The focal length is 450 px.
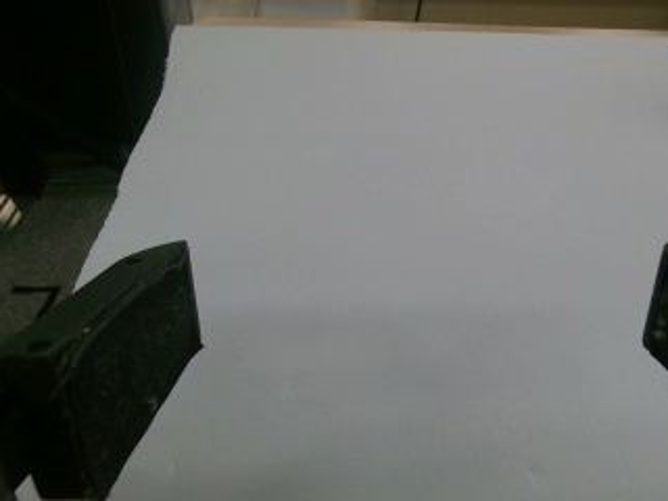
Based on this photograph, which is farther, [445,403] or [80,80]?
[80,80]

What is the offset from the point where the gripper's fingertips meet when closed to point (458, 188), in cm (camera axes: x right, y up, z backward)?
(4.4, 3.4, -11.7)

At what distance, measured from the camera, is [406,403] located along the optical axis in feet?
0.47

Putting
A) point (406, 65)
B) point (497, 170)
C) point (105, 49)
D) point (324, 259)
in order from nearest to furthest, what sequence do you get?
1. point (324, 259)
2. point (497, 170)
3. point (406, 65)
4. point (105, 49)

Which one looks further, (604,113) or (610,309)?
(604,113)

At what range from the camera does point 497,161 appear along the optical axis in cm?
24.7

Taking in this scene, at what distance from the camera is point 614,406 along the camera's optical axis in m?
0.14

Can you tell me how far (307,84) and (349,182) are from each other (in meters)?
0.12

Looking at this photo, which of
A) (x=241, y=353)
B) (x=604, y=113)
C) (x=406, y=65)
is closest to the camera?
(x=241, y=353)

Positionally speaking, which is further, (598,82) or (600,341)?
(598,82)

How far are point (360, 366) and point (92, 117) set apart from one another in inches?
47.50

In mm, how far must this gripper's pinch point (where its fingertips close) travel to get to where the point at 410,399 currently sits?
59

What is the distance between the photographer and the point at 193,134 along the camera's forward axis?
0.864ft

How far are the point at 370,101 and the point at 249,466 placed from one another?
0.776 feet

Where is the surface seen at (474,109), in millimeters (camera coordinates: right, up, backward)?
(94, 94, -293)

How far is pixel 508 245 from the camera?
0.20m

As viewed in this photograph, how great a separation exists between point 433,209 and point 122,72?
1.09 metres

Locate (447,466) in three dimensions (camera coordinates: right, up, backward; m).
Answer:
(0.034, -0.063, -0.130)

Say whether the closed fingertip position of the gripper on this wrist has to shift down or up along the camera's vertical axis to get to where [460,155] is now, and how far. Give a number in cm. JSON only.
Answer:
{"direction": "up", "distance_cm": 5.6}

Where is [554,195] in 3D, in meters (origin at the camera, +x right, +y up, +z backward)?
(0.114, 0.029, -0.225)

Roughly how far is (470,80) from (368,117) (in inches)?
3.96

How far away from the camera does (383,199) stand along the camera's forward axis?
22.2cm

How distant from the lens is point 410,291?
179 mm

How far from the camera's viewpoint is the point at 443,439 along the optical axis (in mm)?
136

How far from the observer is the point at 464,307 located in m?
0.17

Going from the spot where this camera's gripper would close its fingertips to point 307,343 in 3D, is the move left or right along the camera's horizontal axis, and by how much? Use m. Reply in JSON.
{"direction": "left", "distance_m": 0.029}

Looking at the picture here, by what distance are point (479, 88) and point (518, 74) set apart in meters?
0.05
